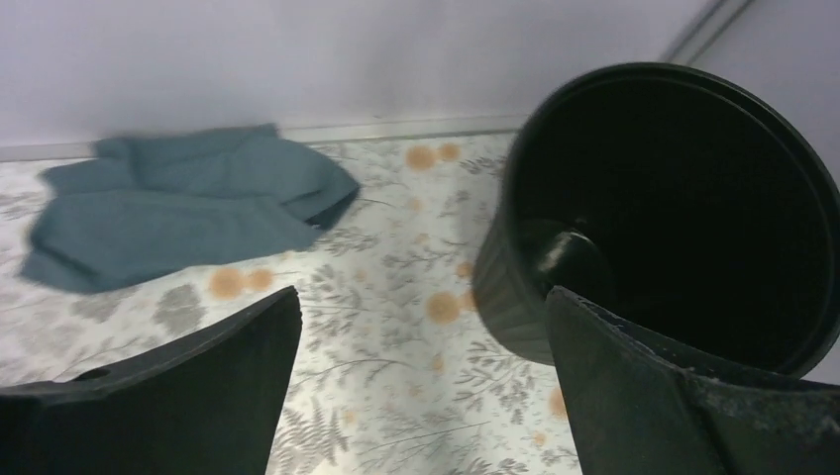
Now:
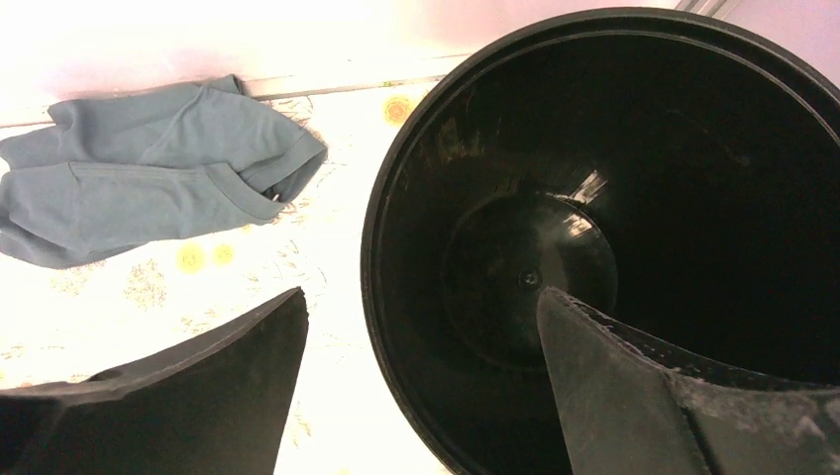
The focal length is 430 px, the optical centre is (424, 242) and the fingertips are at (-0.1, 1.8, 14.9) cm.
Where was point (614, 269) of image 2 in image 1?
[611, 279]
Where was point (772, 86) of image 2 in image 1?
[739, 113]
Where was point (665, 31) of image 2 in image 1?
[660, 75]
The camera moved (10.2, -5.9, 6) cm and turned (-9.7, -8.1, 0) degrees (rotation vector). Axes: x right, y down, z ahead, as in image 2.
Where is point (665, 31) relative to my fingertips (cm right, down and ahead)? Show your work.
In image 1: (660, 75)
Lens distortion: small
Without the rotation = (660, 75) rotated by (9.7, 8.1, 0) degrees = (774, -39)
Disparity in x = 774 - 665 = 109 px
Pixels from centre = 774 - 424 = 350 px
Depth = (focal length * move right - pixels from centre * move ahead) / disparity = (430 * 10.2 - 350 * 6) / 109 = (4386 - 2100) / 109 = 2286 / 109 = 21.0 cm
Right of the camera ~ 11.9 cm
Down from the camera ~ -10.5 cm
Offset = (right, down, depth) - fingertips = (11.9, -10.5, 21.0) - (-0.1, 1.8, 14.9) = (12.0, -12.3, 6.1) cm
Between the fingers? no
